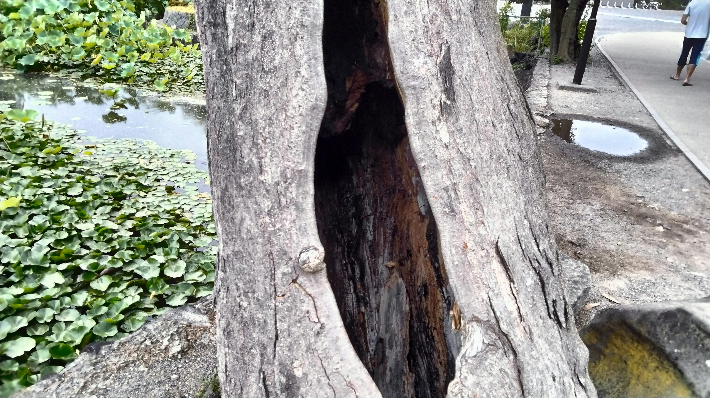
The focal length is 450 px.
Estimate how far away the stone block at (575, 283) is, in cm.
222.1
